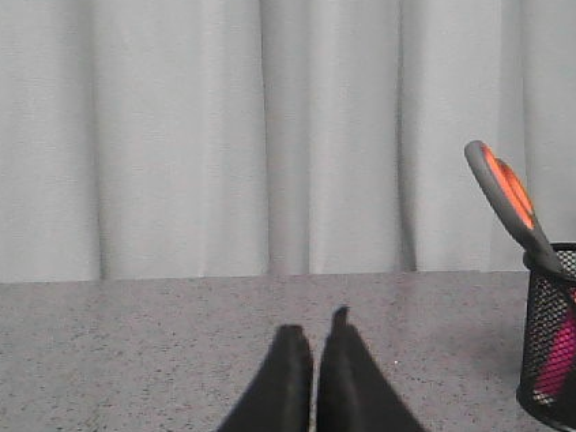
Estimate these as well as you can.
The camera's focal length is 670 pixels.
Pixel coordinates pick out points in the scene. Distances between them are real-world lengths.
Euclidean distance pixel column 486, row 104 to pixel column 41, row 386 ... 18.2 inches
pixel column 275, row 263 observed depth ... 27.1 inches
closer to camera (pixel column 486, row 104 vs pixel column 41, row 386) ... pixel column 41, row 386
